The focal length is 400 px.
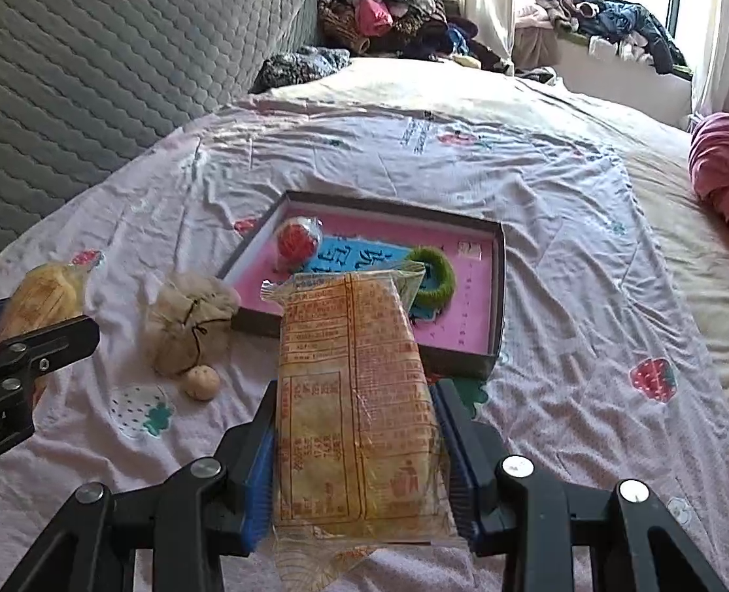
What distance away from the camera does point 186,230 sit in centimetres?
53.0

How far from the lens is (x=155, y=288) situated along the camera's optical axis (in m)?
0.440

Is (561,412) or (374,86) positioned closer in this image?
(561,412)

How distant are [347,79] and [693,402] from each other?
50.88 inches

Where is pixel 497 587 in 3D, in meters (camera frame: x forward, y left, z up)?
(0.214, -0.092, -0.204)

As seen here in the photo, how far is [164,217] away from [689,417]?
0.739 m

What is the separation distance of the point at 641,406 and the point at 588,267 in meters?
0.216

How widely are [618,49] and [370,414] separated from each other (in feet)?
9.793

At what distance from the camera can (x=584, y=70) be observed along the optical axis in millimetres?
2080

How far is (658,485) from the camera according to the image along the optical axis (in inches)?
10.03

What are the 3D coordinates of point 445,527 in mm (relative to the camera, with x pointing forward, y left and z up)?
(79, -18, -52)

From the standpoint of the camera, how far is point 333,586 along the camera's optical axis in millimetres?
217

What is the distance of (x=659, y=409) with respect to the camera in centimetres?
31.5

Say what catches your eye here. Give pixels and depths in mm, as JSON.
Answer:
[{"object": "beige drawstring pouch", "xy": [189, 321], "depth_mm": 351}, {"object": "walnut", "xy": [202, 381], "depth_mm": 332}]

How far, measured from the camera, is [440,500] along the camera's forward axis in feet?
0.264

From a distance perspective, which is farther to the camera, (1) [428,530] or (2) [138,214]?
(2) [138,214]

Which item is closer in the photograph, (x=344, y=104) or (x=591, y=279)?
(x=591, y=279)

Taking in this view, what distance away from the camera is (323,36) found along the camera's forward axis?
154.2 centimetres
